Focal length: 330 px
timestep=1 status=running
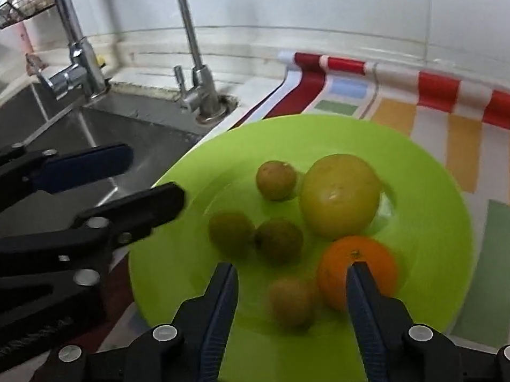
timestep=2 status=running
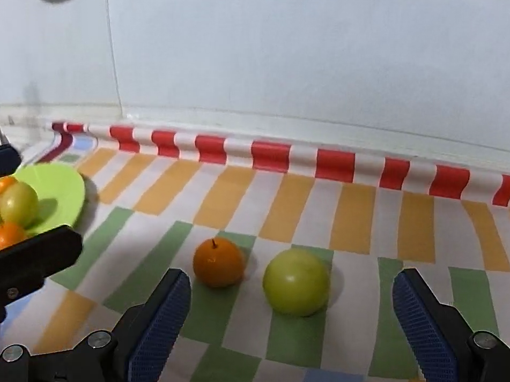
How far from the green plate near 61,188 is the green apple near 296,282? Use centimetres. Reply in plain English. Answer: The Euclidean distance from the green apple near 296,282 to the green plate near 61,188 measures 30.7 cm.
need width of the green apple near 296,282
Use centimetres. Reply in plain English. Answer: The green apple near 296,282 is approximately 4.9 cm in width.
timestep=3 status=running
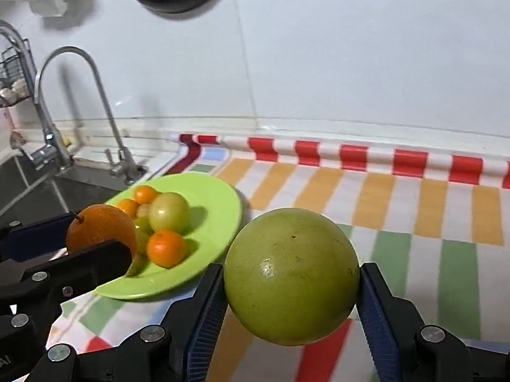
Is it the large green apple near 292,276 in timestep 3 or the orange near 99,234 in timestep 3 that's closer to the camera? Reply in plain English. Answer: Comparing the large green apple near 292,276 in timestep 3 and the orange near 99,234 in timestep 3, the smaller distance from the camera belongs to the large green apple.
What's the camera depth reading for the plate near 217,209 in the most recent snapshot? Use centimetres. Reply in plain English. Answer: The range from the camera to the plate near 217,209 in the most recent snapshot is 38.7 cm.
